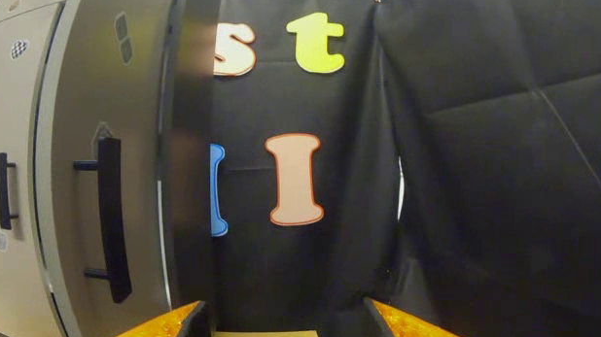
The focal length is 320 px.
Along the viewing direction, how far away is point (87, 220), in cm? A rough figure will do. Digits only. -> 21
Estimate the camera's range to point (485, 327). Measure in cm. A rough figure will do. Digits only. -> 51
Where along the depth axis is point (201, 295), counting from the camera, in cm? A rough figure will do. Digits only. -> 57
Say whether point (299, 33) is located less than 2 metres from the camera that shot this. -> Yes
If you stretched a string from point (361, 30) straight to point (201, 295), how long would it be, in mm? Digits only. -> 1130
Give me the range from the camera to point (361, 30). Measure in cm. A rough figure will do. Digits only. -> 109
